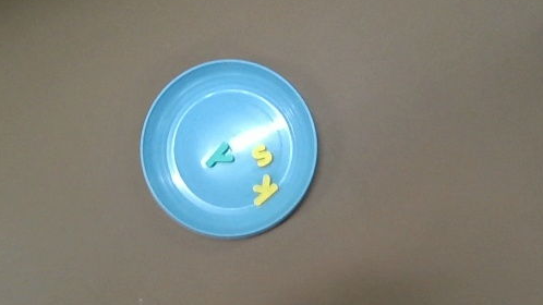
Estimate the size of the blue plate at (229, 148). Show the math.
Physical span ≈ 19.8 cm
Edge pixels: (228, 60), (228, 236)
Span in the image = 236 − 60 = 176 px
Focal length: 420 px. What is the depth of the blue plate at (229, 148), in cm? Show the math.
Depth = focal length × physical span ÷ span in the image = 420 × 19.8 ÷ 176 = 47.2 cm
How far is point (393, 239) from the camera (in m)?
0.482
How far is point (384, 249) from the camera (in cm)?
48.2
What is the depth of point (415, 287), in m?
0.479
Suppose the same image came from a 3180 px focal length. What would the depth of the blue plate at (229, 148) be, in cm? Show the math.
Depth = focal length × physical span ÷ span in the image = 3180 × 19.8 ÷ 176 = 357.8 cm
